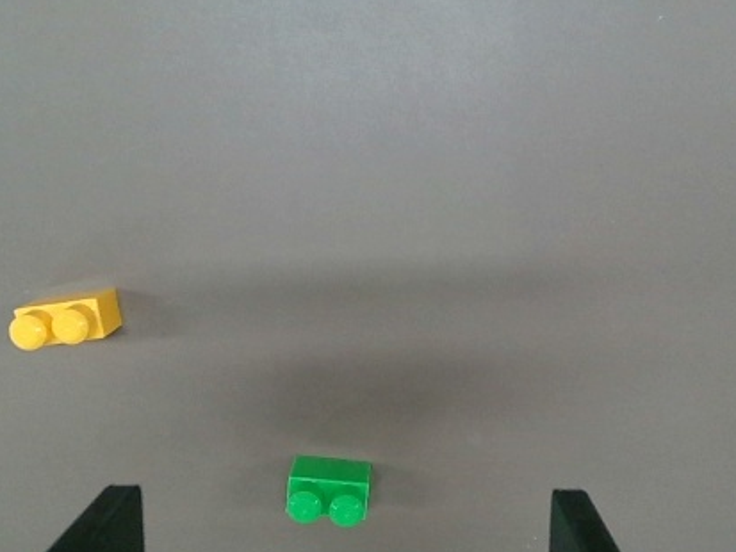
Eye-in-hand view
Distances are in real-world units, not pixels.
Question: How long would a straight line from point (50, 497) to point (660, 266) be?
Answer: 21.1 inches

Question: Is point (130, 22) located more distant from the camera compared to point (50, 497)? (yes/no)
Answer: no

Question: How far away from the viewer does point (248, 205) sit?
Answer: 21.1 inches

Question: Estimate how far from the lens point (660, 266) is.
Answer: 21.3 inches

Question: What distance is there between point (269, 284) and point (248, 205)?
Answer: 2.5 inches

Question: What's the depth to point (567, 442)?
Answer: 22.6 inches

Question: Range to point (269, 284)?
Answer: 21.6 inches

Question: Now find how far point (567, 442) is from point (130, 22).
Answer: 18.8 inches

